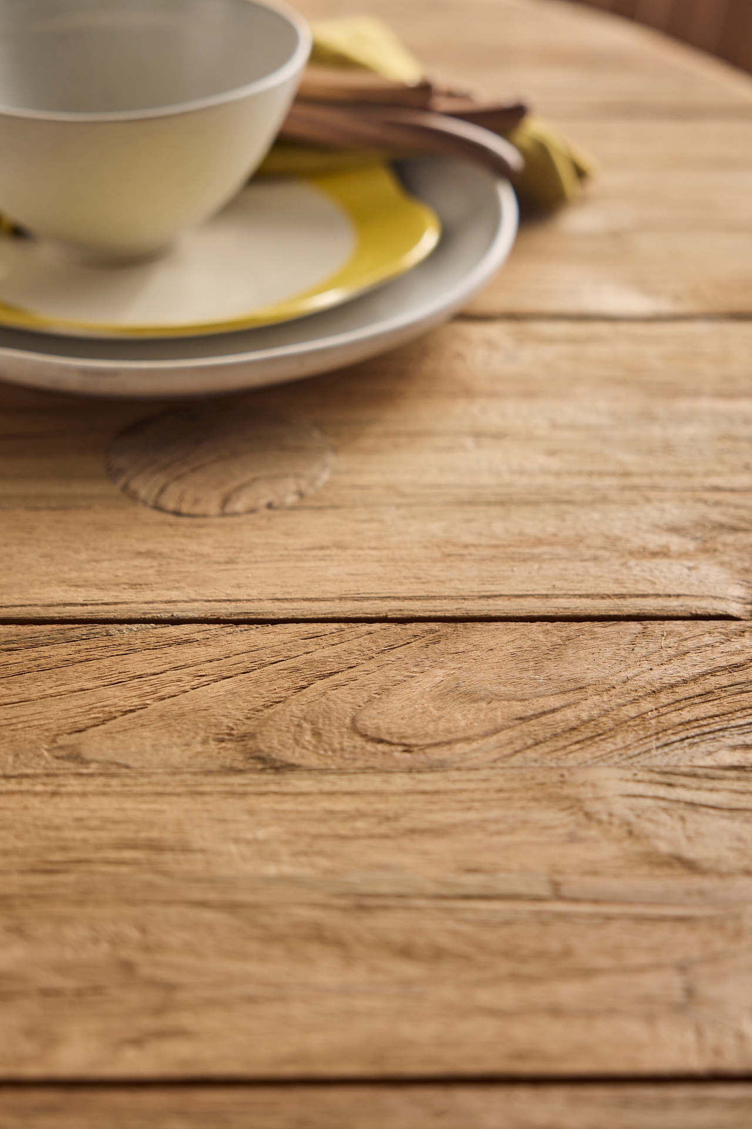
1. Along the viewing direction, how far away is the yellow napkin, in centimetres? Return JSON.
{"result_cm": 64.5}
